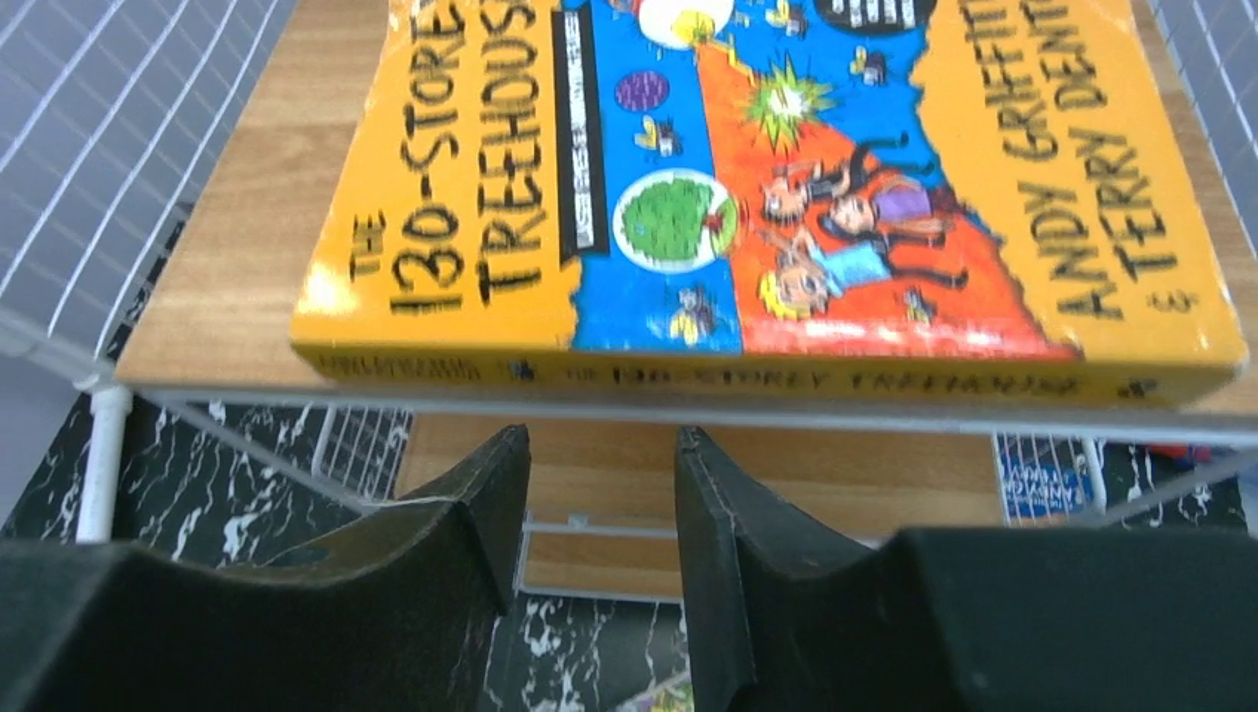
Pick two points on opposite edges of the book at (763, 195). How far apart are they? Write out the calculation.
Real size ≈ 19.4 cm
Edges: (337, 187), (1195, 204)
Size in the image = √((1195 - 337)² + (204 - 187)²) = 858 px
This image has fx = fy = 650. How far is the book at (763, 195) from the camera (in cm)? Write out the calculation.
Depth = focal length · real size / size in the image = 650 · 19.4 / 858 = 14.7 cm
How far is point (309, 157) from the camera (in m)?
0.20
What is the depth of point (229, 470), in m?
0.63
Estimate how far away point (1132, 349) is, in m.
0.12
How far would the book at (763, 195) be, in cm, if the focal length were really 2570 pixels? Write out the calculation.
Depth = focal length · real size / size in the image = 2570 · 19.4 / 858 = 58.1 cm
